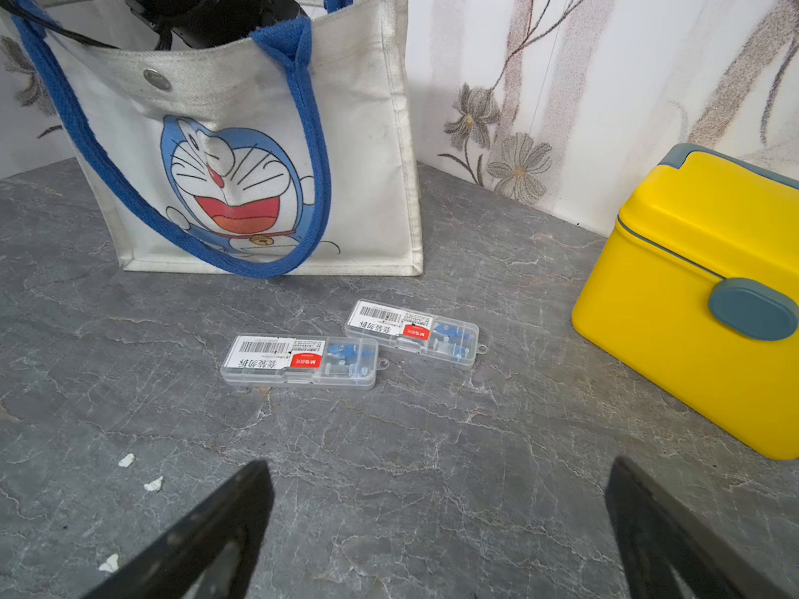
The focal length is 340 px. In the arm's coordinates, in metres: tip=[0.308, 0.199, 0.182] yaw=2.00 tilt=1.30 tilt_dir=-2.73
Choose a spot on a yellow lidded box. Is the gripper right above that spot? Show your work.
Yellow lidded box: at (751, 310)
Going straight down, the gripper lands at: (415, 593)
Gap right in the picture: about 0.213 m
Gap up in the picture: about 0.122 m
Picture right, in the arm's axes = (cos(yaw), sin(yaw)) = (cos(2.00), sin(2.00)) = (-0.416, 0.909)
Picture up, in the arm's axes = (-sin(yaw), cos(yaw)) = (-0.909, -0.416)
Move = gap right * picture right + gap up * picture up = 0.213 * (-0.416, 0.909) + 0.122 * (-0.909, -0.416) = (-0.200, 0.143) m
New position = tip + move = (0.308, 0.199) + (-0.200, 0.143) = (0.108, 0.342) m
Length of the move = sqrt((-0.200)^2 + 0.143^2) = 0.246 m
Lined up (within 0.02 m)? 0.246 >= 0.02, so no
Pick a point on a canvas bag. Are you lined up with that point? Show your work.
Canvas bag: at (361, 154)
Going straight down, the gripper lands at: (415, 593)
Gap right in the picture: about -0.063 m
Gap up in the picture: about 0.250 m
Picture right, in the arm's axes = (cos(yaw), sin(yaw)) = (cos(2.00), sin(2.00)) = (-0.416, 0.909)
Picture up, in the arm's axes = (-sin(yaw), cos(yaw)) = (-0.909, -0.416)
Move = gap right * picture right + gap up * picture up = -0.063 * (-0.416, 0.909) + 0.250 * (-0.909, -0.416) = (-0.201, -0.161) m
New position = tip + move = (0.308, 0.199) + (-0.201, -0.161) = (0.107, 0.038) m
Length of the move = sqrt((-0.201)^2 + (-0.161)^2) = 0.258 m
Lined up (within 0.02 m)? 0.258 >= 0.02, so no
